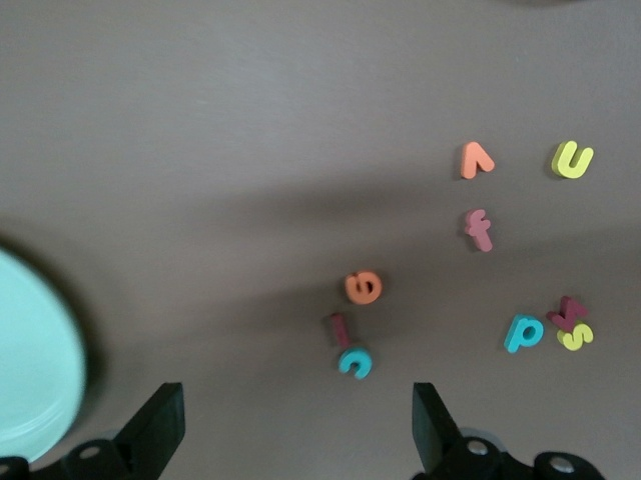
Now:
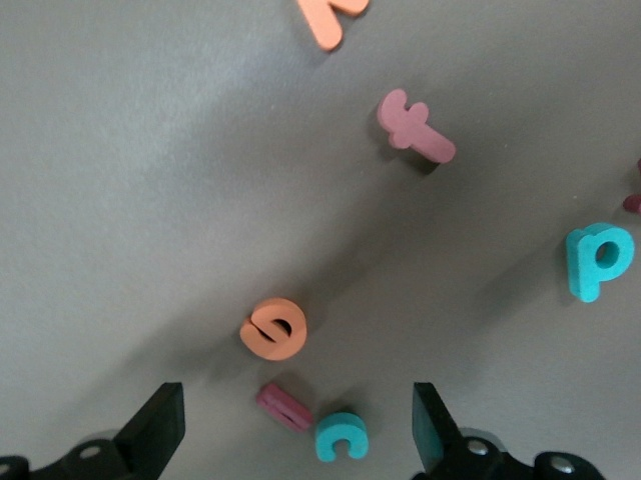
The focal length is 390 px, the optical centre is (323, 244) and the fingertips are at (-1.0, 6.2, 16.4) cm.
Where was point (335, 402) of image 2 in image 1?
[363, 341]
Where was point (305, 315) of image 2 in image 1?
[382, 288]
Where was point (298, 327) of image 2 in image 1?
[375, 292]
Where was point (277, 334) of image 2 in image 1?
[364, 289]
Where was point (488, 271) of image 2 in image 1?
[473, 313]
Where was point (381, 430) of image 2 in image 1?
[378, 366]
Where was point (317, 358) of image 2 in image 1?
[370, 312]
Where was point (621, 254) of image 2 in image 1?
[535, 336]
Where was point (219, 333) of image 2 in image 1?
[332, 277]
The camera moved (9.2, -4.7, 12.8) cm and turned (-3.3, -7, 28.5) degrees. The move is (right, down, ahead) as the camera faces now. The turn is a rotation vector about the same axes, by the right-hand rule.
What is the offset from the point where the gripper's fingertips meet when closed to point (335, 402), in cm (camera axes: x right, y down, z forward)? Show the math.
In image 1: (363, 341)
Lens distortion: small
Corrected for the turn = (363, 341) rotated by (3.3, 7, -28.5) degrees = (446, 278)
Parallax in y = 278 − 402 = -124 px
Pixels from centre = 278 − 244 = 34 px
Depth = (focal length × move down − pixels from centre × move ahead) ÷ parallax = (390 × (-4.7) − 34 × 12.8) ÷ (-124) = (-1833 − 435.2) ÷ (-124) = -2268.2 ÷ (-124) = 18.3 cm
Right of the camera = (x − centre x) × depth ÷ focal length = (335 − 323) × 18.3 ÷ 390 = 0.6 cm
Down from the camera = (y − centre y) × depth ÷ focal length = (402 − 244) × 18.3 ÷ 390 = 7.4 cm
Offset = (right, down, depth) − fingertips = (0.6, 7.4, 18.3) − (-1.0, 6.2, 16.4) = (1.6, 1.2, 1.9) cm
Between the fingers? no
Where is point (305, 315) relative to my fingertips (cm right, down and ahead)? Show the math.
In image 1: (382, 288)
Lens distortion: small
Corrected for the turn = (382, 288) rotated by (3.3, 7, -28.5) degrees = (439, 221)
Parallax in x = 439 − 305 = 134 px
Pixels from centre = 439 − 323 = 116 px
Depth = (focal length × move right − pixels from centre × move ahead) ÷ parallax = (390 × 9.2 − 116 × 12.8) ÷ 134 = (3588 − 1484.8) ÷ 134 = 2103.2 ÷ 134 = 15.7 cm
Right of the camera = (x − centre x) × depth ÷ focal length = (305 − 323) × 15.7 ÷ 390 = -0.7 cm
Down from the camera = (y − centre y) × depth ÷ focal length = (315 − 244) × 15.7 ÷ 390 = 2.9 cm
Offset = (right, down, depth) − fingertips = (-0.7, 2.9, 15.7) − (-1.0, 6.2, 16.4) = (0.3, -3.3, -0.7) cm
Between the fingers? no
